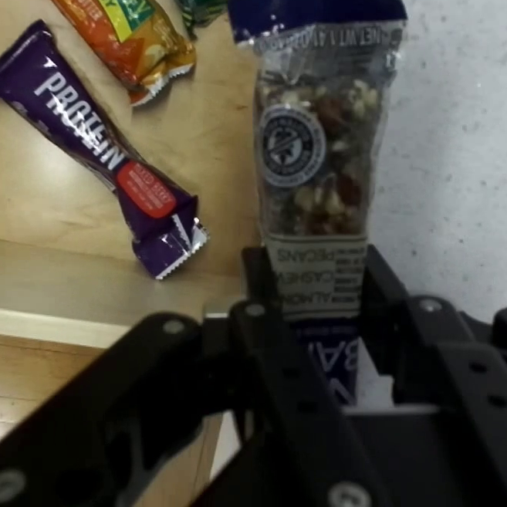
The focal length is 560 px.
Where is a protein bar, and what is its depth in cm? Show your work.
Position in the image: (90, 141)
Edges: (6, 50), (194, 254)
Size in pixels = √((194 − 6)² + (254 − 50)²) = 277 px
Real size ≈ 14.8 cm
Distance = focal length × real size / size in pixels = 560 × 14.8 / 277 = 29.9 cm
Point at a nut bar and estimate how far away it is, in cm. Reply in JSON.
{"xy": [319, 143], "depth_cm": 13.0}
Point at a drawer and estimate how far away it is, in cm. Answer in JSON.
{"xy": [32, 199], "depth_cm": 33.2}
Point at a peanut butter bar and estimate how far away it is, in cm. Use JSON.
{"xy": [110, 16], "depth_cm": 28.6}
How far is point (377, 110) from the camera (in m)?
0.13
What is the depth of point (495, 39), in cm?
17.6
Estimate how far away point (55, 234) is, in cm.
33.9
